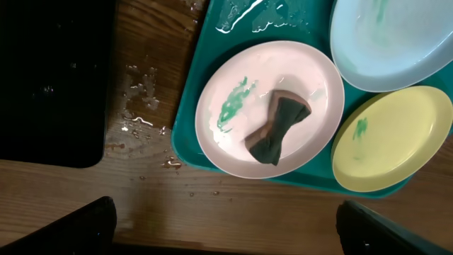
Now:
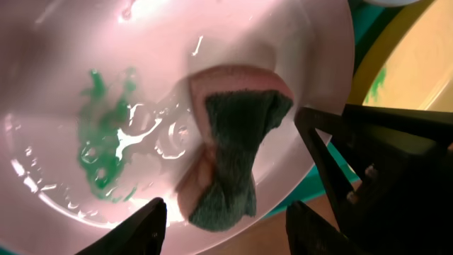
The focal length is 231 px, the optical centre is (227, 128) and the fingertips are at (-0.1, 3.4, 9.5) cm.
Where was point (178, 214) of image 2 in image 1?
[243, 150]
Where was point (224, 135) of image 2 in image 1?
[280, 116]
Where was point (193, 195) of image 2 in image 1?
[255, 140]
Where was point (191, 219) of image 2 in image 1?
[250, 150]
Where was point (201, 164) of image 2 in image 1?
[262, 129]
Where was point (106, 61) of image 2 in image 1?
[251, 75]
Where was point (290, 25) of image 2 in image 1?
[320, 84]
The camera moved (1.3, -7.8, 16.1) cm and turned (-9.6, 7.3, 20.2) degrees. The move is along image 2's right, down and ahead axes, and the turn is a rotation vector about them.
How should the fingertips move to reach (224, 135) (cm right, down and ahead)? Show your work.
In image 1: (280, 116)
Lens distortion: small
Without the rotation = (280, 116) rotated by (9.6, -7.3, -20.2) degrees = (237, 65)
Shift in y = 65 − 135 = -70 px
Pixels from centre = 65 − 128 = -63 px
Depth = (focal length × move down − pixels from centre × move ahead) / shift = (231 × (-7.8) − (-63) × 16.1) / (-70) = (-1801.8 − (-1014.3)) / (-70) = -787.5 / (-70) = 11.2 cm
Right of the camera = (x − centre x) × depth / focal length = (224 − 227) × 11.2 / 231 = -0.1 cm
Down from the camera = (y − centre y) × depth / focal length = (135 − 128) × 11.2 / 231 = 0.3 cm
From the fingertips = (right, down, depth) − fingertips = (-0.1, 0.3, 11.2) − (-0.1, 3.4, 9.5) = (0.0, -3.1, 1.7) cm
Between the fingers? no
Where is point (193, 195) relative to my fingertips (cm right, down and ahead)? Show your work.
In image 1: (255, 140)
Lens distortion: small
Without the rotation = (255, 140) rotated by (9.6, -7.3, -20.2) degrees = (222, 97)
Shift in y = 97 − 195 = -98 px
Pixels from centre = 97 − 128 = -31 px
Depth = (focal length × move down − pixels from centre × move ahead) / shift = (231 × (-7.8) − (-31) × 16.1) / (-98) = (-1801.8 − (-499.1)) / (-98) = -1302.7 / (-98) = 13.3 cm
Right of the camera = (x − centre x) × depth / focal length = (193 − 227) × 13.3 / 231 = -2.0 cm
Down from the camera = (y − centre y) × depth / focal length = (195 − 128) × 13.3 / 231 = 3.9 cm
From the fingertips = (right, down, depth) − fingertips = (-2.0, 3.9, 13.3) − (-0.1, 3.4, 9.5) = (-1.9, 0.5, 3.8) cm
Between the fingers? no
